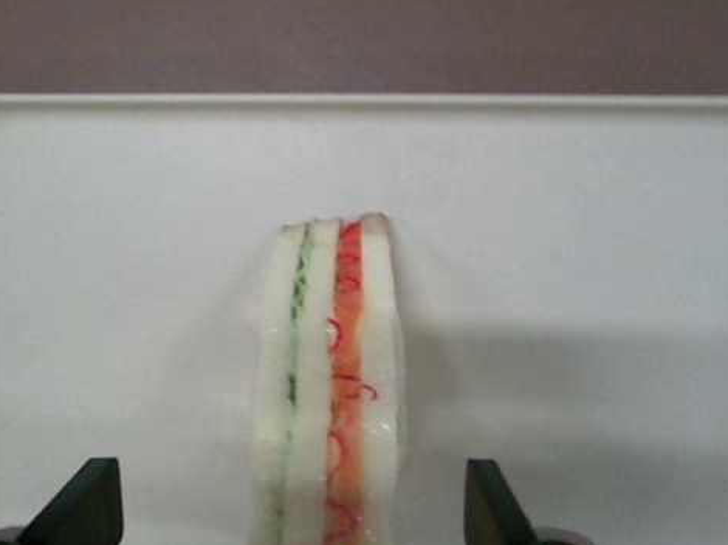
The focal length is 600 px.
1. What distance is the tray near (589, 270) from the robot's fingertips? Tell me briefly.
The tray is 15.8 centimetres away.
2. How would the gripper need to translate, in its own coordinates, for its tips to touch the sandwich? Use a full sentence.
The fingertips need to go 0.7 centimetres to the right, 1.1 centimetres up and 2.7 centimetres forward.
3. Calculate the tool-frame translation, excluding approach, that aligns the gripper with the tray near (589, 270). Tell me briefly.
Move 11.7 centimetres to the right and 4.0 centimetres up.
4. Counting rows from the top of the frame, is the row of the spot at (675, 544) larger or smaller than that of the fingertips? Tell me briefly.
The row number is larger for the spot at (675, 544).
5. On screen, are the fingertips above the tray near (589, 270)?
No.
